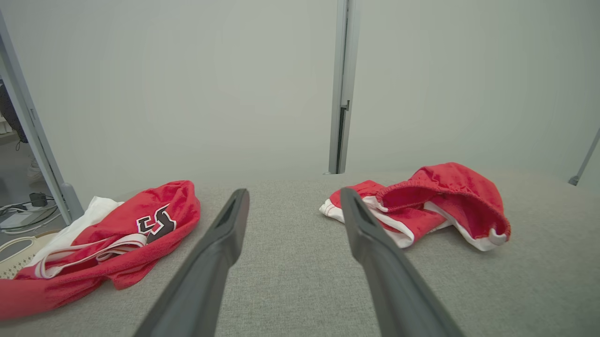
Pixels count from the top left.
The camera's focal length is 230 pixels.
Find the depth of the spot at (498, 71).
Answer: 74.2 centimetres
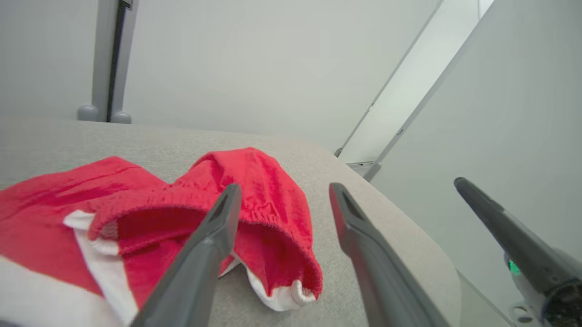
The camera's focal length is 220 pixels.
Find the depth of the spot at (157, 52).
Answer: 50.6 centimetres
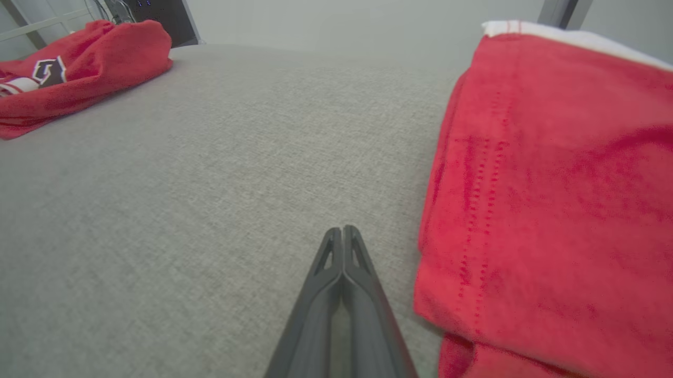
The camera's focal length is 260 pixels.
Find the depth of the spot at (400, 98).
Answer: 19.0 centimetres
